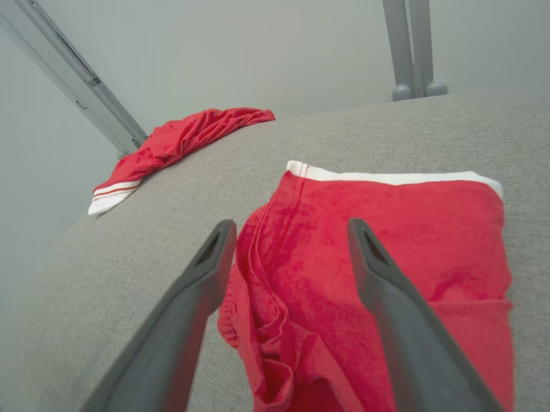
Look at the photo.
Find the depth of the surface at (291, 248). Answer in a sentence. Seen from the camera, the surface at (291, 248) lies at a depth of 0.184 m.
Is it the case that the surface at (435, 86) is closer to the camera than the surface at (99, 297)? no
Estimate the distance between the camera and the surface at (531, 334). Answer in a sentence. The depth of the surface at (531, 334) is 0.140 m.
